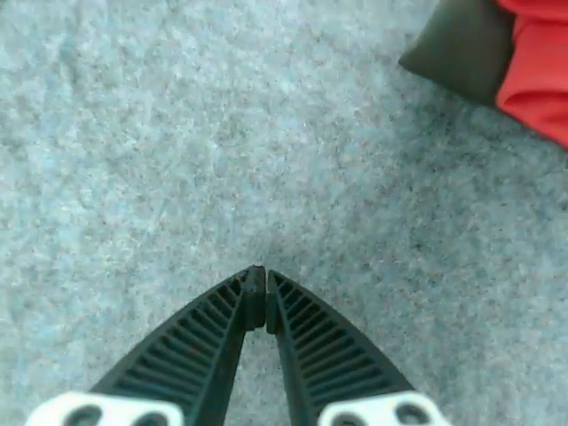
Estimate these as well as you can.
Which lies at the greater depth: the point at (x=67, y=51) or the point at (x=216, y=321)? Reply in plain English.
Of the point at (x=67, y=51) and the point at (x=216, y=321), the one farther from the camera is the point at (x=67, y=51).
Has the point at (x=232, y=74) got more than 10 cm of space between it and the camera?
yep
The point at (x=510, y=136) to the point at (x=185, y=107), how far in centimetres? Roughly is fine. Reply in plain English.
The actual distance between the point at (x=510, y=136) and the point at (x=185, y=107) is close to 12 cm.
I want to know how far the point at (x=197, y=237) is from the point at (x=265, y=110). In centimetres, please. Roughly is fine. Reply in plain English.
The actual distance between the point at (x=197, y=237) and the point at (x=265, y=110) is close to 5 cm.
